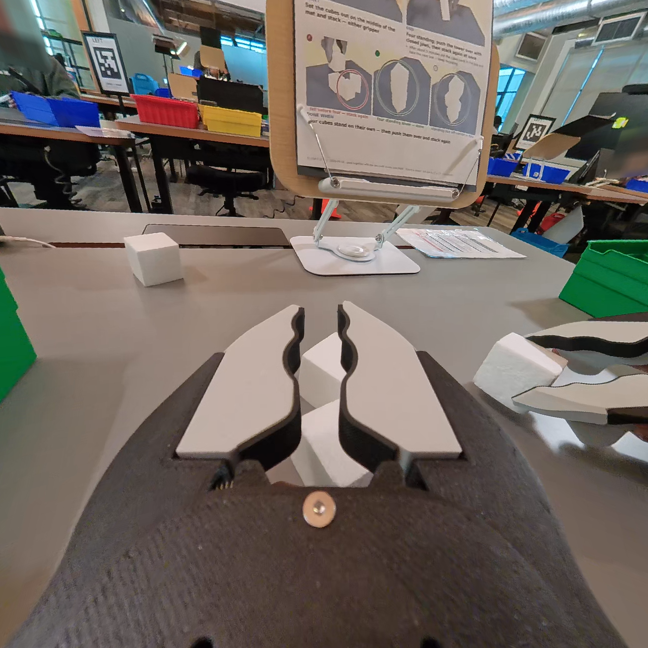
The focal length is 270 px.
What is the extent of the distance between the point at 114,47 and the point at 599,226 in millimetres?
4222

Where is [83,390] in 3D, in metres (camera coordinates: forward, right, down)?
(0.223, -0.197, 0.055)

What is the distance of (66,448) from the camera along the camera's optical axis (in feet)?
0.611

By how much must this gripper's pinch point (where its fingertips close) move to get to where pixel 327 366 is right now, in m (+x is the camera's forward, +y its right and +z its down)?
(0.070, 0.005, 0.043)

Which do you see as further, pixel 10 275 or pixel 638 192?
pixel 638 192

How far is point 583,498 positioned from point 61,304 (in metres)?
0.523

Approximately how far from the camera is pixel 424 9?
35.0cm

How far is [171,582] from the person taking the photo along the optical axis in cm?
4.2

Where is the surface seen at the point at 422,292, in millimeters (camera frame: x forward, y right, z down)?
(446, 161, -52)

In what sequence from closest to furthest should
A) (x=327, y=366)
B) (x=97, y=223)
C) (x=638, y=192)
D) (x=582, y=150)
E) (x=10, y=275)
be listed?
(x=327, y=366) < (x=10, y=275) < (x=97, y=223) < (x=638, y=192) < (x=582, y=150)

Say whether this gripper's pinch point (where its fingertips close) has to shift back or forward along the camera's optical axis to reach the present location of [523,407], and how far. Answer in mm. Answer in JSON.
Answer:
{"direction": "forward", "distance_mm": 80}

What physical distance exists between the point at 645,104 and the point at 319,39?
21.333ft

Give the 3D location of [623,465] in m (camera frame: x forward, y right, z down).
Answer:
(0.234, 0.258, 0.122)

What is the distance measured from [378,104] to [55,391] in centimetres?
46.2

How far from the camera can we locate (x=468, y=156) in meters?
0.406

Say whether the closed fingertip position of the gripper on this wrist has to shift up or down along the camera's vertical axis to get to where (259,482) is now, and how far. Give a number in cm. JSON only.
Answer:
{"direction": "down", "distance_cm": 4.3}

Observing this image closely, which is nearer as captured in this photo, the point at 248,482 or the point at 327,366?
the point at 248,482

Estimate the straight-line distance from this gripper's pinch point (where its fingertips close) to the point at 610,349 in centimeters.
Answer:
25.1

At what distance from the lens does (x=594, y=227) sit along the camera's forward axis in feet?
8.831

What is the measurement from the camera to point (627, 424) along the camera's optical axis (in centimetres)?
18.2

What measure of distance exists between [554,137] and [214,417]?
9.793 ft

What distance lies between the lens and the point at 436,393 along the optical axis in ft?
0.257

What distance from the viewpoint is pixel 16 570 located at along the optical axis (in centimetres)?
13.8

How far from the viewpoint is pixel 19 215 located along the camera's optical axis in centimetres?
46.5

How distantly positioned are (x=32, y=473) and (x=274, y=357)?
0.205 meters

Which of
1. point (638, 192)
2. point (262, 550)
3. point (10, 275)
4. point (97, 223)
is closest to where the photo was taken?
point (262, 550)

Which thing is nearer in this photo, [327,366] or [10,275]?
[327,366]
